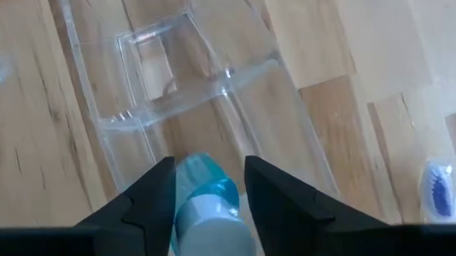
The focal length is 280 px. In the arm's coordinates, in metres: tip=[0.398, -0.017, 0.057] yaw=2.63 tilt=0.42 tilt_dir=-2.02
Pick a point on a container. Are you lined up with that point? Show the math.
Container: pixel (166, 77)
Where the gripper would land: (207, 154)
Gap right in the image ≈ -0.026 m
Gap up in the image ≈ 0.048 m
Image right, in the arm's axes = (cos(yaw), sin(yaw)) = (cos(2.63), sin(2.63)) = (-0.872, 0.490)
Image up, in the arm's axes = (-sin(yaw), cos(yaw)) = (-0.490, -0.872)
Move = gap right × image right + gap up × image up = -0.026 × (-0.872, 0.490) + 0.048 × (-0.490, -0.872) = (-0.001, -0.055) m
Goal = tip + move = (0.398, -0.017) + (-0.001, -0.055) = (0.397, -0.072) m
Distance to move = √((-0.001)² + (-0.055)²) = 0.055 m
Lined up (within 0.02 m)? 0.055 ≥ 0.02, so no
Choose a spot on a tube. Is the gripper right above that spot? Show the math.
Tube: pixel (204, 208)
Where the gripper would land: (207, 154)
Gap right in the image ≈ -0.005 m
Gap up in the image ≈ -0.011 m
Image right, in the arm's axes = (cos(yaw), sin(yaw)) = (cos(2.63), sin(2.63)) = (-0.872, 0.490)
Image up, in the arm's axes = (-sin(yaw), cos(yaw)) = (-0.490, -0.872)
Move = gap right × image right + gap up × image up = -0.005 × (-0.872, 0.490) + (-0.011) × (-0.490, -0.872) = (0.010, 0.007) m
Goal = tip + move = (0.398, -0.017) + (0.010, 0.007) = (0.408, -0.010) m
Distance to move = √(0.010² + 0.007²) = 0.012 m
Lined up (within 0.02 m)? 0.012 < 0.02, so yes
